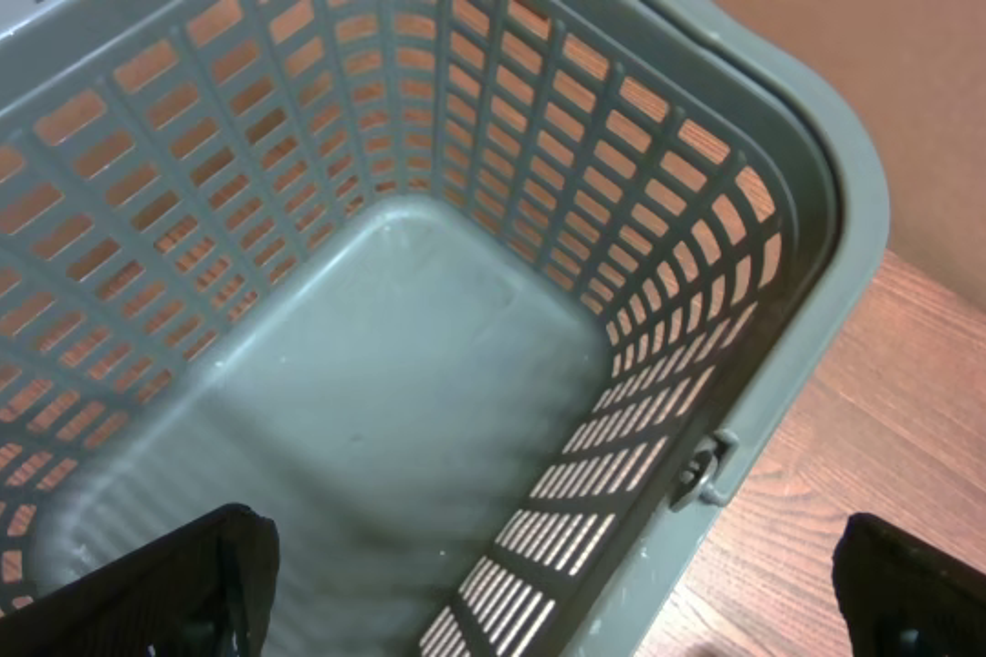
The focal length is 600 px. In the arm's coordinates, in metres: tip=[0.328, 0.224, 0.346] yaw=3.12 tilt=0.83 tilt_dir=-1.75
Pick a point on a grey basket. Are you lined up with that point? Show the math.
Grey basket: at (420, 258)
Where the gripper would land if lowered straight down: (460, 549)
Gap right in the image: about -0.045 m
Gap up in the image: about 0.214 m
Image right, in the arm's axes = (cos(yaw), sin(yaw)) = (cos(3.12), sin(3.12)) = (-1.000, 0.022)
Image up, in the arm's axes = (-sin(yaw), cos(yaw)) = (-0.022, -1.000)
Move = gap right * image right + gap up * image up = -0.045 * (-1.000, 0.022) + 0.214 * (-0.022, -1.000) = (0.040, -0.215) m
Target = tip + move = (0.328, 0.224) + (0.040, -0.215) = (0.368, 0.009) m
Distance to move = sqrt(0.040^2 + (-0.215)^2) = 0.219 m
Lined up (within 0.02 m)? 0.219 >= 0.02, so no
